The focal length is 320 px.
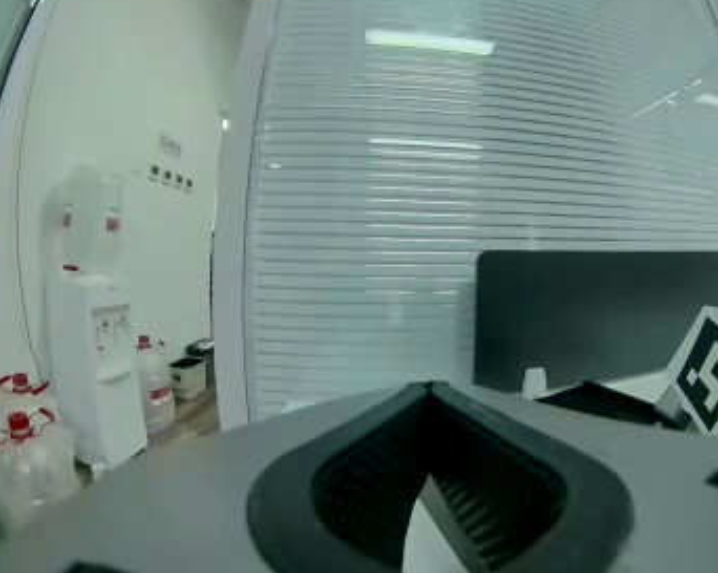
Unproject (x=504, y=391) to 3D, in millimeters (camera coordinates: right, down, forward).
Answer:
(230, 179, 480)

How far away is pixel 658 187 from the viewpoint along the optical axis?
17.60 inches

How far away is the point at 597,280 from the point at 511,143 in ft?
0.939

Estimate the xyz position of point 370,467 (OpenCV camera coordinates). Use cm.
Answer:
(0.2, 4.6, 7.8)

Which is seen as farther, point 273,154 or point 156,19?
point 156,19

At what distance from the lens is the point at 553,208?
1.550 feet

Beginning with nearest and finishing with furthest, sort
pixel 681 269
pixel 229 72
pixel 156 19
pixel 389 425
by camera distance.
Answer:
pixel 389 425, pixel 681 269, pixel 156 19, pixel 229 72

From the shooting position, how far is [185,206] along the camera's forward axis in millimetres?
2172

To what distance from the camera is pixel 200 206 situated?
2351 mm

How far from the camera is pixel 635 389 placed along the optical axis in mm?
435

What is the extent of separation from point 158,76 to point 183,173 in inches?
26.75

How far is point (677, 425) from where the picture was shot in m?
0.138

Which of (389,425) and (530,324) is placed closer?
(389,425)

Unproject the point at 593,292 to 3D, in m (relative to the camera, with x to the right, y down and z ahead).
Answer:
(0.392, 0.024, 0.450)

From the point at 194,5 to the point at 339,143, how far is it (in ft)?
8.060

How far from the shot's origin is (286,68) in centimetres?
48.7

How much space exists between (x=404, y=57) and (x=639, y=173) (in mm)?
524

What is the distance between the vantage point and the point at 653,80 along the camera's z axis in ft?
1.375

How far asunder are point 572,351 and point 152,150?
7.470 feet

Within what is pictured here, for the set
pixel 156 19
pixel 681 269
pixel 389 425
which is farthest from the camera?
pixel 156 19

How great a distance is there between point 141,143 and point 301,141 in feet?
5.723

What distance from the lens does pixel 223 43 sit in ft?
7.211
